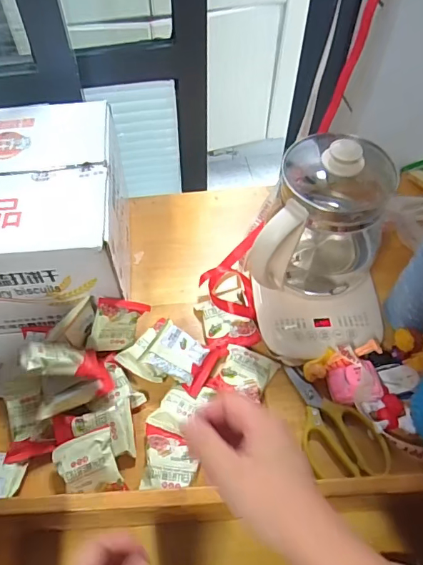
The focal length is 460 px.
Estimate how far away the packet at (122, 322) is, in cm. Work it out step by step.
Edges: (122, 299), (109, 352)
Actual size ≈ 7.1 cm
Size in the image = √((122 − 109)² + (352 − 299)²) = 55 px
Distance from the camera = focal length × actual size / size in the image = 460 × 7.1 / 55 = 59.4 cm
